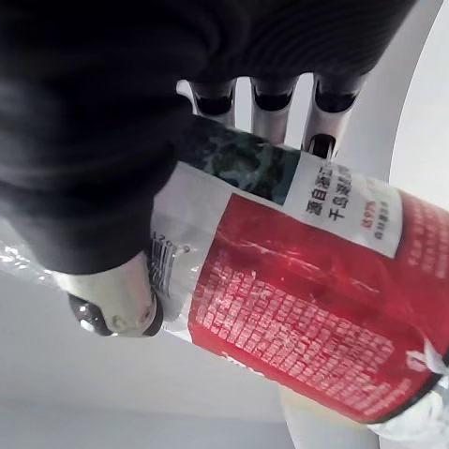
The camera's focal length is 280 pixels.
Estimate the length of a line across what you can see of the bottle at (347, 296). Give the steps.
Physical size ≈ 7.4 cm
Opposite edges: (305, 395), (395, 189)
Size in the image = √((395 - 305)² + (395 - 189)²) = 225 px
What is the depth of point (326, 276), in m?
0.082
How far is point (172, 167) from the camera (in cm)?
6.6
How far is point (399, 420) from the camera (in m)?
0.088
